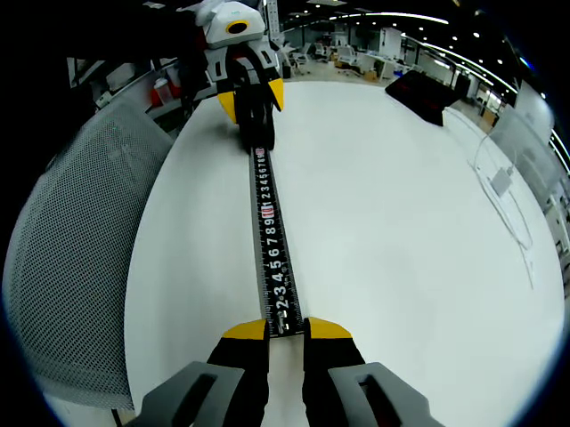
Could a parallel gripper set to 2 inches close around the black tape measure located at (283, 316)? Reply YES or NO. Answer: YES
Checking: how far is the black tape measure located at (283, 316) from my camera right now (inches)? Tell me briefly. Answer: The distance between the lens and the black tape measure located at (283, 316) is 4.5 inches.
